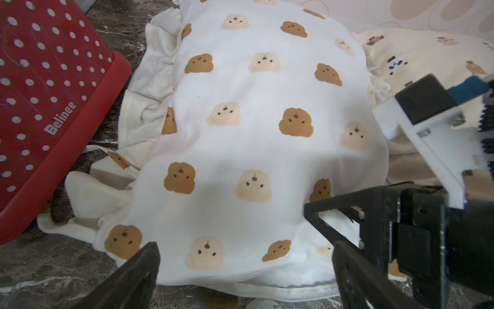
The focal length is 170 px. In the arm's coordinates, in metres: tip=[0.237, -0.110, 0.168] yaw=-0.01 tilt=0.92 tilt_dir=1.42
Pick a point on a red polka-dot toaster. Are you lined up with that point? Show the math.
Red polka-dot toaster: pixel (64, 76)
Going straight down, the gripper lands at: (229, 246)
Error right in the image ≈ -0.204 m
Error up in the image ≈ 0.171 m
Image right, in the arm's axes = (cos(yaw), sin(yaw)) = (cos(-0.01), sin(-0.01)) = (1.000, -0.010)
Image up, in the arm's axes = (-sin(yaw), cos(yaw)) = (0.010, 1.000)
Move = error right · image right + error up · image up = -0.204 · (1.000, -0.010) + 0.171 · (0.010, 1.000) = (-0.202, 0.173) m
New position = tip + move = (0.237, -0.110) + (-0.202, 0.173) = (0.035, 0.063) m
Length of the move = √((-0.202)² + 0.173²) = 0.266 m
Lined up (within 0.02 m)? 0.266 ≥ 0.02, so no
